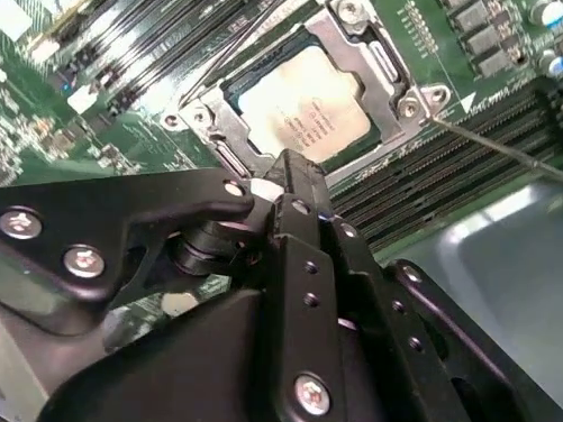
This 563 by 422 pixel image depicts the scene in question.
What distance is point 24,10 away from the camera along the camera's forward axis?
0.16 meters

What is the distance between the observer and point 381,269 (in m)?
0.12

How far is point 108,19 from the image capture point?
0.16m

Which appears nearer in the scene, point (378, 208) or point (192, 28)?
point (192, 28)

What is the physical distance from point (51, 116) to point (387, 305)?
0.16 metres

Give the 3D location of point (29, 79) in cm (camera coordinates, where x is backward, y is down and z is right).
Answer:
(-17.5, -5.4, -10.3)

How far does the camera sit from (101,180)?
8.8 cm

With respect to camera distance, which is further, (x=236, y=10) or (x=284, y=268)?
(x=236, y=10)

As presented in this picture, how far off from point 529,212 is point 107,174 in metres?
0.19

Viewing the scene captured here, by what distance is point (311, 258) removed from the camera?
96mm

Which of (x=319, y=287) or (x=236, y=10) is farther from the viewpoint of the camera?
(x=236, y=10)

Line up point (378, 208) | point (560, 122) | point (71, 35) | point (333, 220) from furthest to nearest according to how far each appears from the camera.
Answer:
point (378, 208) > point (560, 122) > point (71, 35) > point (333, 220)

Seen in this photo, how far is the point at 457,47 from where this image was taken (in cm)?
17.3

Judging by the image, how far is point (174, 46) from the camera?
16.8cm

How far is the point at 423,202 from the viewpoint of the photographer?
21.2cm

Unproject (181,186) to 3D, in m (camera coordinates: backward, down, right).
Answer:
(-0.103, -0.006, -0.023)

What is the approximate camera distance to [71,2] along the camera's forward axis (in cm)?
15.9

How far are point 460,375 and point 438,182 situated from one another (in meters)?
0.12

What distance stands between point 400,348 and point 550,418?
35 millimetres

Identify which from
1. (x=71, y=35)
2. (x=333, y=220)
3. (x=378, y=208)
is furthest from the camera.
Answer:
(x=378, y=208)

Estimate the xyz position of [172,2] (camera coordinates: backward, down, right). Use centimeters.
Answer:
(-15.9, -7.6, -4.0)

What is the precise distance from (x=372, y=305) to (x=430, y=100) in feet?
0.39

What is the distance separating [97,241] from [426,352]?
0.208 ft
